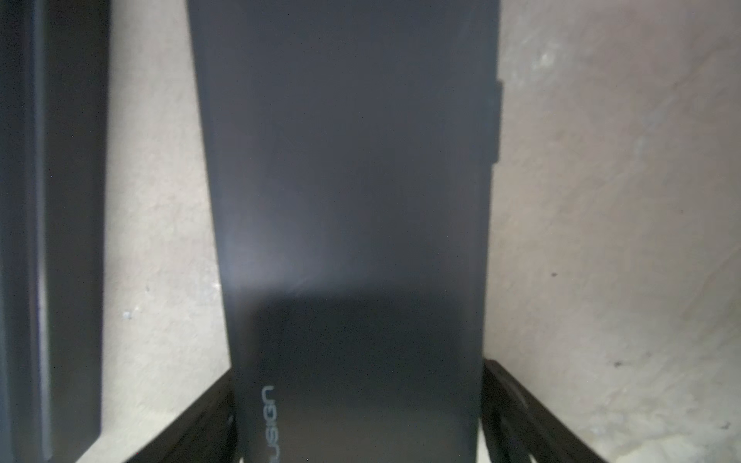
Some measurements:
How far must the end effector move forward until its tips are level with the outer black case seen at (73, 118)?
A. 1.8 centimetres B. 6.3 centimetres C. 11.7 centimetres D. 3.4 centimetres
A. 1.8 centimetres
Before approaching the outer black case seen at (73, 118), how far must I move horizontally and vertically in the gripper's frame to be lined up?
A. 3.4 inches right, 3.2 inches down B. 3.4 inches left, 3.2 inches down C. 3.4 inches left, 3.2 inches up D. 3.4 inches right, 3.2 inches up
C. 3.4 inches left, 3.2 inches up
